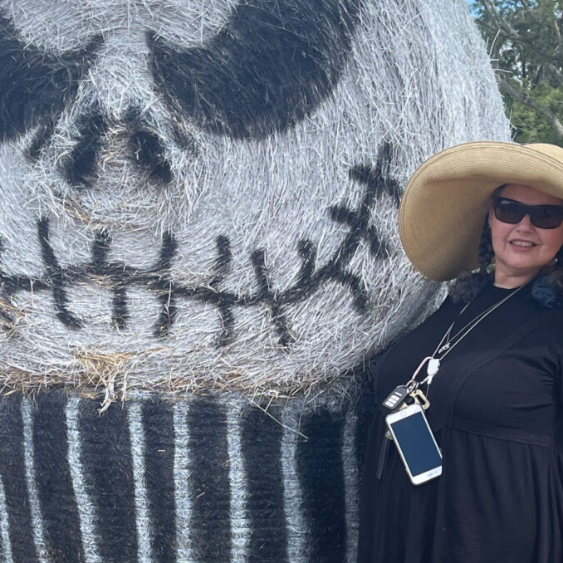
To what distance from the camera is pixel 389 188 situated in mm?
2467

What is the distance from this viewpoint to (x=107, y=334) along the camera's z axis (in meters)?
2.45

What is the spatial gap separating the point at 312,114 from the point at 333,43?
0.61 feet

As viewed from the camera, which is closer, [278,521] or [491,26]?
[278,521]

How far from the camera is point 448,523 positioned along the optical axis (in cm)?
215

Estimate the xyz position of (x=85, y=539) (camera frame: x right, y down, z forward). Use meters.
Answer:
(-0.50, 0.65, 2.47)

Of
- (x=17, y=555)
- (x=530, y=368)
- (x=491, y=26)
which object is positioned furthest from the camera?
(x=491, y=26)

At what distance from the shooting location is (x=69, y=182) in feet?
8.07

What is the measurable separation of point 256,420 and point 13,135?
0.96 m

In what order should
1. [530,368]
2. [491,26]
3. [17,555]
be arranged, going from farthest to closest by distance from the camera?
1. [491,26]
2. [17,555]
3. [530,368]

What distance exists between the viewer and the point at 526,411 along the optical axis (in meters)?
2.10

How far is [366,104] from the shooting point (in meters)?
2.45

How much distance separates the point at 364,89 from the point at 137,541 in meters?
1.25

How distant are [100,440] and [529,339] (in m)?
1.06

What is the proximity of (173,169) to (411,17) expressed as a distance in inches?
27.8

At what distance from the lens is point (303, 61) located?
7.98 ft

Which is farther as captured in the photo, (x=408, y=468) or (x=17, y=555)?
(x=17, y=555)

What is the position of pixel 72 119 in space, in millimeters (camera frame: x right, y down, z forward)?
(-521, -403, 2441)

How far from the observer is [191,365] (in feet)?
7.93

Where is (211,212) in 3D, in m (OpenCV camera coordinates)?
(-0.17, -0.17, 2.44)

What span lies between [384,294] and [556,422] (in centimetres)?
56

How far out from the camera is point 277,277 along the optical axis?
2429mm
